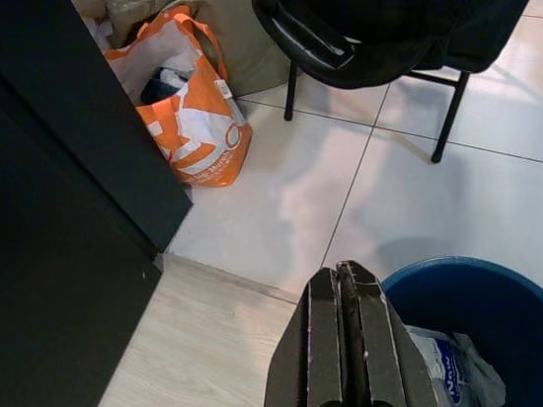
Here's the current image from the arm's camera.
[request] Edge to edge, how wide is the orange bag near (198, 127)?
[reply] Approximately 0.183 m.
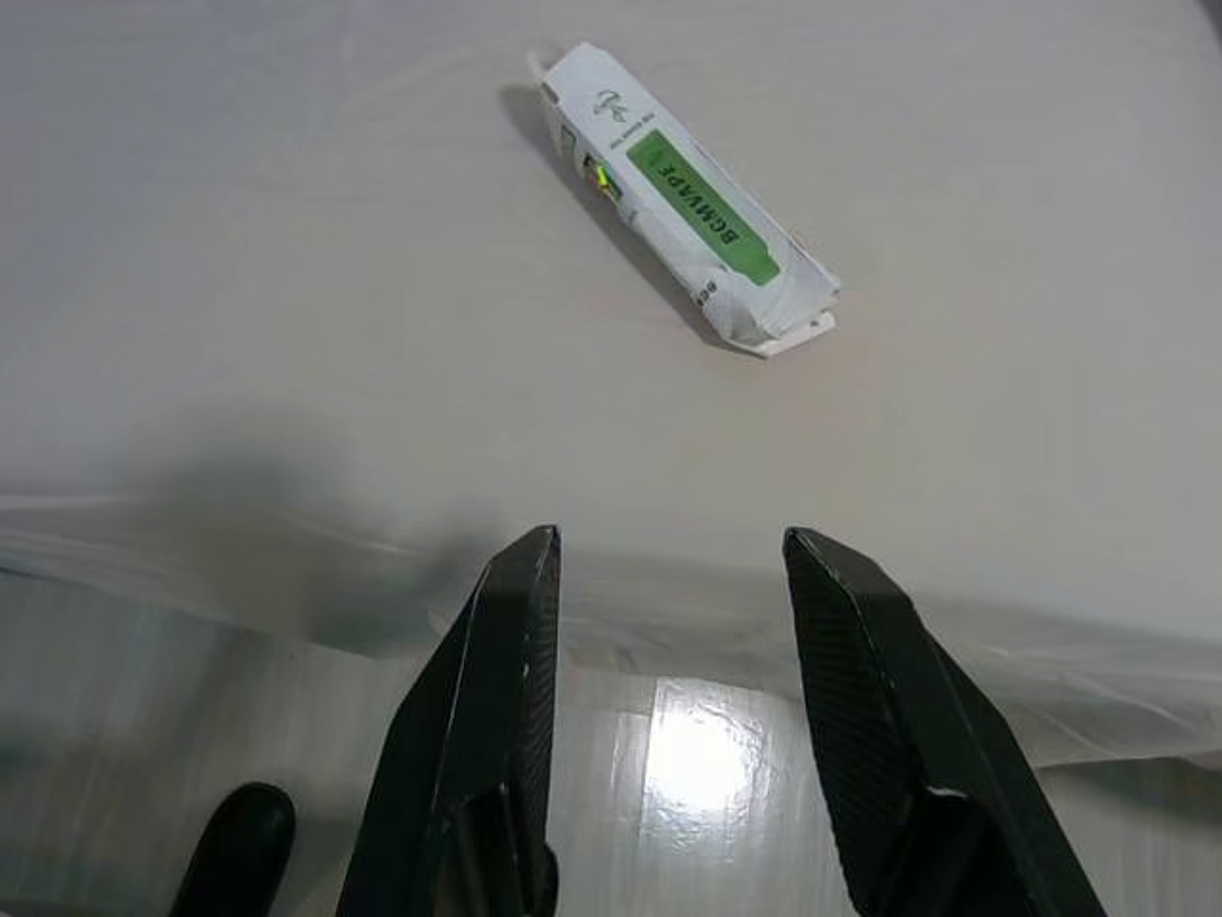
[request] Edge to edge, how wide is the small white packet near (760, 291)?
[reply] Approximately 0.039 m.
